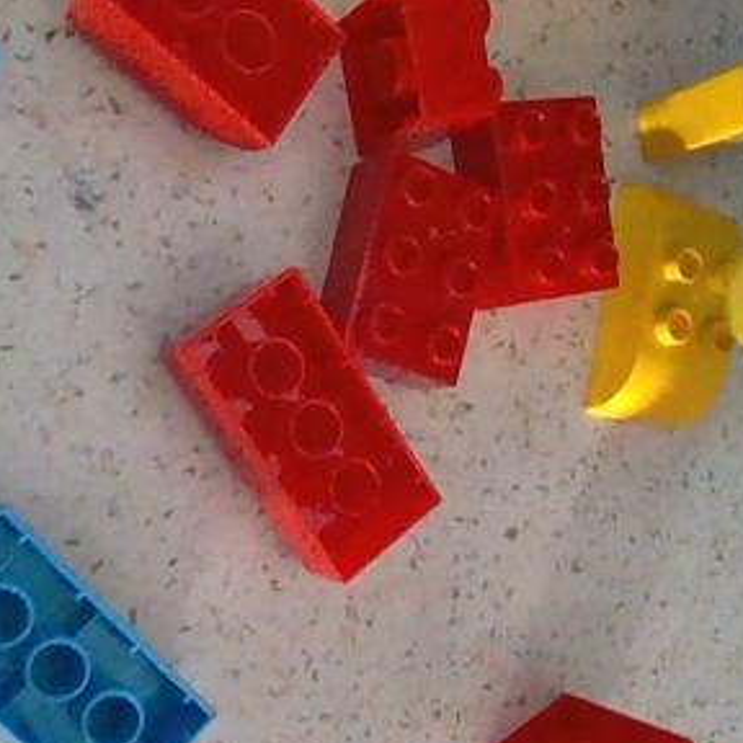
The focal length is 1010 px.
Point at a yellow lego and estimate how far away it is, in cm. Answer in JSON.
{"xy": [664, 331], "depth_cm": 25.9}
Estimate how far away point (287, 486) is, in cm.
21.8
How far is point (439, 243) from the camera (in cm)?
23.2
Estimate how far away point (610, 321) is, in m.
0.273
